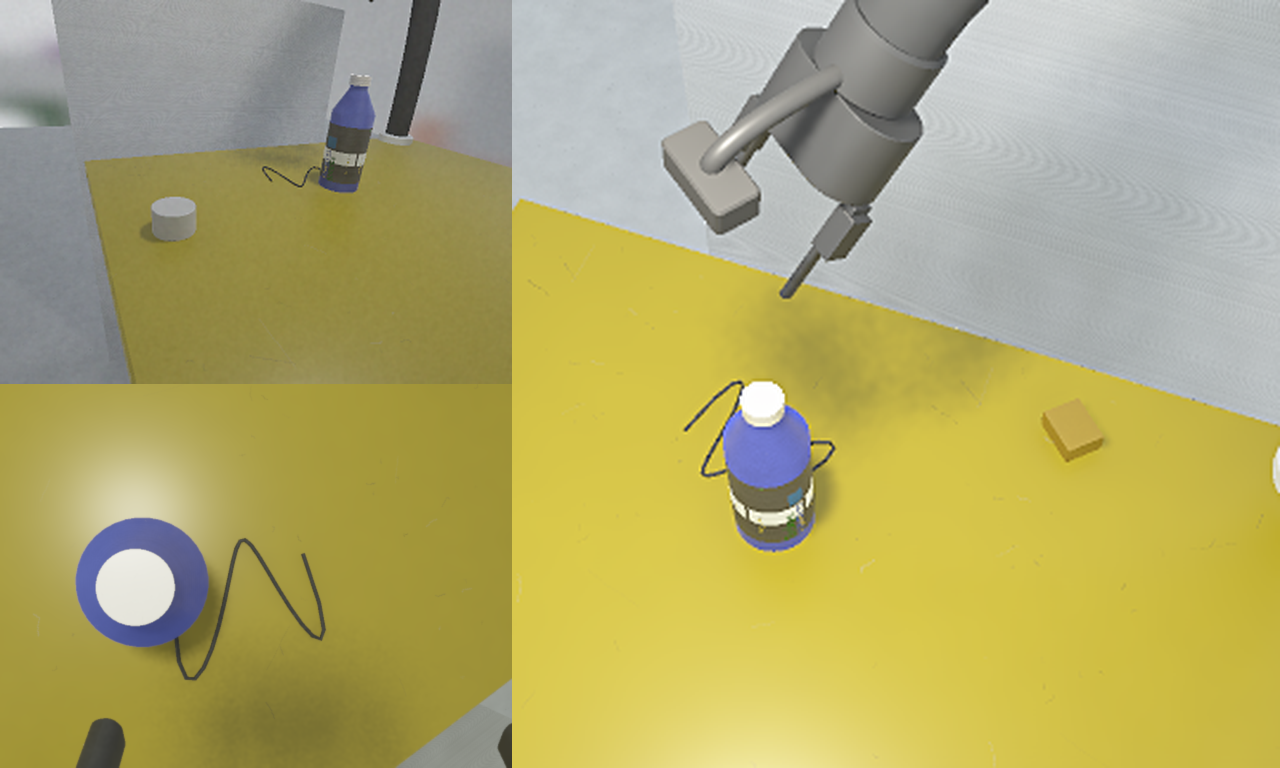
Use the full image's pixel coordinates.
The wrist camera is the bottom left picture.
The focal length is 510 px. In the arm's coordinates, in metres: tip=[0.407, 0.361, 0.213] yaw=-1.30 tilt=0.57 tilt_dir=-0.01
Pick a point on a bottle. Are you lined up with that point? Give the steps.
Bottle: at (142, 582)
Spot straight below the gripper: (211, 610)
Gap right in the picture ≈ -0.040 m
Gap up in the picture ≈ 0.028 m
Picture right, in the arm's axes = (cos(yaw), sin(yaw)) = (cos(-1.30), sin(-1.30)) = (0.267, -0.964)
Picture up, in the arm's axes = (-sin(yaw), cos(yaw)) = (0.964, 0.267)
Move = gap right × picture right + gap up × picture up = -0.040 × (0.267, -0.964) + 0.028 × (0.964, 0.267) = (0.016, 0.046) m
New position = tip + move = (0.407, 0.361) + (0.016, 0.046) = (0.423, 0.407) m
Length of the move = √(0.016² + 0.046²) = 0.049 m
Lined up (within 0.02 m)? 0.049 ≥ 0.02, so no
